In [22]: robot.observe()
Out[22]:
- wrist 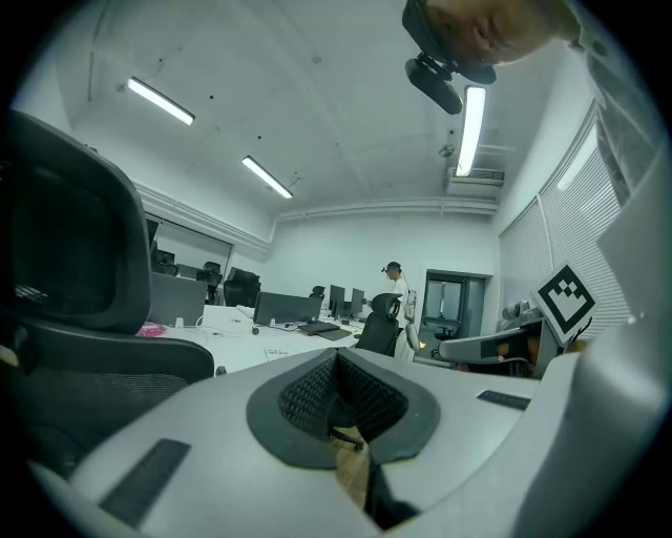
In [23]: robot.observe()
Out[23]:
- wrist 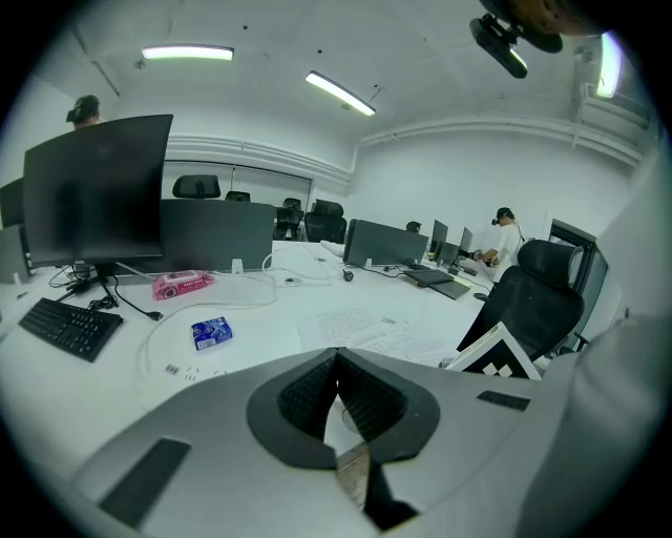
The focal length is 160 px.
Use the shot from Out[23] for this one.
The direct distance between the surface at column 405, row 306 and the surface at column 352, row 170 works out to 12.1ft.
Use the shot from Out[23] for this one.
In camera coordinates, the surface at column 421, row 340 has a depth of 1.1ft.
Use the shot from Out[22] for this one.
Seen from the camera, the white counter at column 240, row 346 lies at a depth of 2.2ft.
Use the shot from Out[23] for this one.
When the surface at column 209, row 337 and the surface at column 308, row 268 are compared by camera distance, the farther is the surface at column 308, row 268.
